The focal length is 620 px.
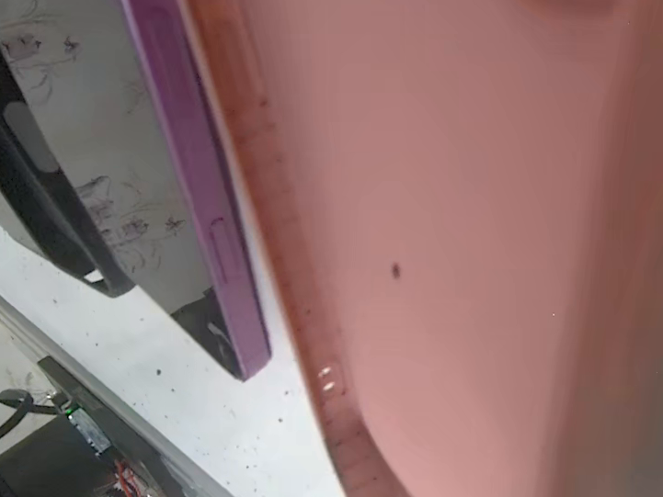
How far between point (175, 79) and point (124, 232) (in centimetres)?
6.7

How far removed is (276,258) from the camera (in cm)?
12.3

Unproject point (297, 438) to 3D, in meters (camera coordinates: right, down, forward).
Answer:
(-0.008, 0.053, 0.196)

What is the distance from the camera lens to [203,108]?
4.80 inches

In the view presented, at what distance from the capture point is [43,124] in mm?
164

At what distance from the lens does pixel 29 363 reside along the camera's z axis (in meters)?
0.823

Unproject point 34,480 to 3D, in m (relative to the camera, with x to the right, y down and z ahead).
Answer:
(-0.188, 0.148, 0.504)

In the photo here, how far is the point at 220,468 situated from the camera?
0.315m

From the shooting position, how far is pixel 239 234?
0.474 ft

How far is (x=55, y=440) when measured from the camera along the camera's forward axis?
0.514m

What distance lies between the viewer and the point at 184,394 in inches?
11.23

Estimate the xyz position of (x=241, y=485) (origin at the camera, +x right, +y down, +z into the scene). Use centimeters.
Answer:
(-3.6, 9.9, 30.1)

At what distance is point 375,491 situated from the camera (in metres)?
0.136
